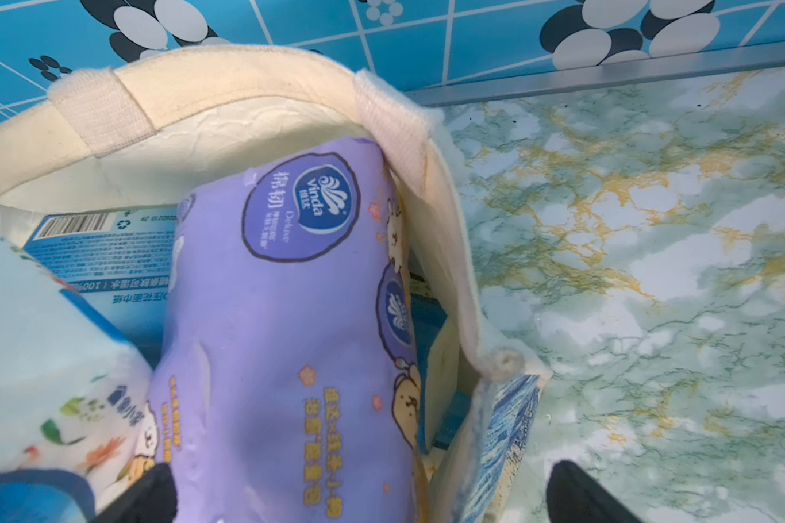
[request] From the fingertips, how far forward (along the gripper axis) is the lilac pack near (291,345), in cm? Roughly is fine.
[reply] 3
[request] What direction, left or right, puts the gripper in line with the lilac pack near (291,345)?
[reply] left
